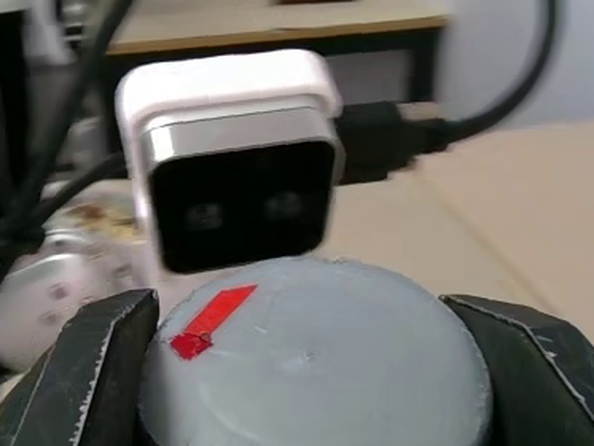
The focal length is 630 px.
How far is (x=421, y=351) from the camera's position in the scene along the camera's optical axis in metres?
0.08

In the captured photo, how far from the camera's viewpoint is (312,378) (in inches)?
3.14

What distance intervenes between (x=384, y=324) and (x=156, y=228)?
0.236 feet

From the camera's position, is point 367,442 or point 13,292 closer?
point 367,442

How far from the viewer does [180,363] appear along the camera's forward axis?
0.08m

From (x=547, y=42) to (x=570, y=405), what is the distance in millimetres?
133

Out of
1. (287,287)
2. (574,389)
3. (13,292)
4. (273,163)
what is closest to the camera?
(574,389)

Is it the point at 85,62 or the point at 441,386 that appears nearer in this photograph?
the point at 441,386

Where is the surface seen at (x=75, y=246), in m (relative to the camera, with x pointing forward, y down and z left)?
(0.235, 0.009, 0.084)

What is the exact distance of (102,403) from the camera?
6.6cm

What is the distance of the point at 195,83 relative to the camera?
0.465ft

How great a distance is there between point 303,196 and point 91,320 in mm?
76

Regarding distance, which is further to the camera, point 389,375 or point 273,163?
point 273,163

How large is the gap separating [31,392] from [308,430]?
32 mm

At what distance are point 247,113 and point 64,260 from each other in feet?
0.42

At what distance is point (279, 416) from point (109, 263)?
0.18m

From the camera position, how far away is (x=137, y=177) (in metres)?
0.14

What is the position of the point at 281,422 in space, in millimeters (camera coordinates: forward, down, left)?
(74, 24, 2)

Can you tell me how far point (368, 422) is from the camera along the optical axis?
7.4 cm

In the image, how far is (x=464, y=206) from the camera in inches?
24.46

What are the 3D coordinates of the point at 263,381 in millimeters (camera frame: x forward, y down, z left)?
(79, 20, 4)

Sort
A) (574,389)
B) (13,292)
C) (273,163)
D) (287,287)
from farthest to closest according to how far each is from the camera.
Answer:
1. (13,292)
2. (273,163)
3. (287,287)
4. (574,389)

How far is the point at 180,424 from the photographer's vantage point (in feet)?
0.24
